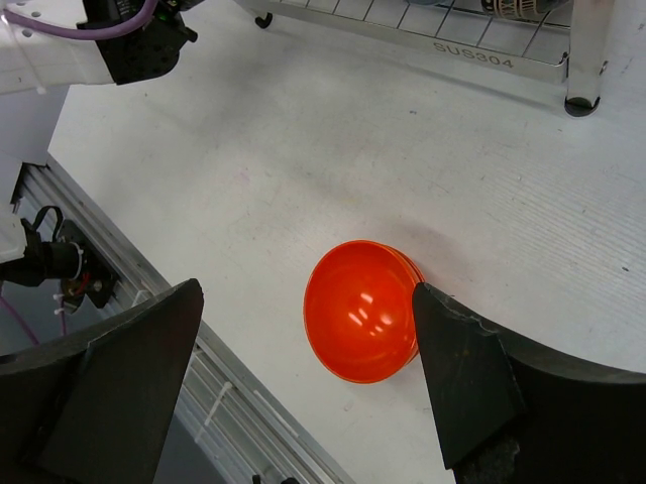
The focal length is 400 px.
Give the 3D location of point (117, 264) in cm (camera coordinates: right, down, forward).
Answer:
(-33.3, 2.7, 63.6)

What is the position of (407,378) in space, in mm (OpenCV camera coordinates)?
(79, 123, 370)

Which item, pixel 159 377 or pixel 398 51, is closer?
pixel 159 377

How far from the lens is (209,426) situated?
0.504 m

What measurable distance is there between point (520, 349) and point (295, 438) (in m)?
0.404

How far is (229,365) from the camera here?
1.620 ft

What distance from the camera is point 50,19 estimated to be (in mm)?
313

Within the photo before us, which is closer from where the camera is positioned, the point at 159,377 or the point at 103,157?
the point at 159,377

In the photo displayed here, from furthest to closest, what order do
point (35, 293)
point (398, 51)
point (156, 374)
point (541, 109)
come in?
point (35, 293), point (398, 51), point (541, 109), point (156, 374)

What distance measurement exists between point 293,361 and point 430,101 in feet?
1.003

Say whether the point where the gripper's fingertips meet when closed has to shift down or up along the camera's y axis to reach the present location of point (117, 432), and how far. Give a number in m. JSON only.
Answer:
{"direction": "down", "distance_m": 0.026}

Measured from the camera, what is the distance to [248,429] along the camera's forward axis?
470 mm

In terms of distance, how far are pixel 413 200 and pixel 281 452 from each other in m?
0.313

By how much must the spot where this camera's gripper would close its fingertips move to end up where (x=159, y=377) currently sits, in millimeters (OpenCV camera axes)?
(-41, 21, -37)

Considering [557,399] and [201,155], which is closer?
[557,399]

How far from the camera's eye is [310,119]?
45.1 centimetres

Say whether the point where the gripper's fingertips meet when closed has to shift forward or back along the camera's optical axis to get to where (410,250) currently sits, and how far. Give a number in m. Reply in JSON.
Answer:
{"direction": "forward", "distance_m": 0.228}

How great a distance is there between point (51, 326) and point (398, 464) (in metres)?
0.687

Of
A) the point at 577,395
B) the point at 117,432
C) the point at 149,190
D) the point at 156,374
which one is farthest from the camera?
the point at 149,190

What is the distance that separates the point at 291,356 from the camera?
441 millimetres

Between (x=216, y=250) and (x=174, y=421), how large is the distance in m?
0.246

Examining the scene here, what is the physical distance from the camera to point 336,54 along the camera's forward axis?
438 mm

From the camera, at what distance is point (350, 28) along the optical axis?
36.5 centimetres

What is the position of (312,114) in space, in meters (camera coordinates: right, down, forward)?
(-0.013, -0.152, 0.450)

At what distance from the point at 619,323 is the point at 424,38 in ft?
0.861

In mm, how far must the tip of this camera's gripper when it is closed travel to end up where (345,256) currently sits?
190

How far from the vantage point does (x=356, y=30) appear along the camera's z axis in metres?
0.363
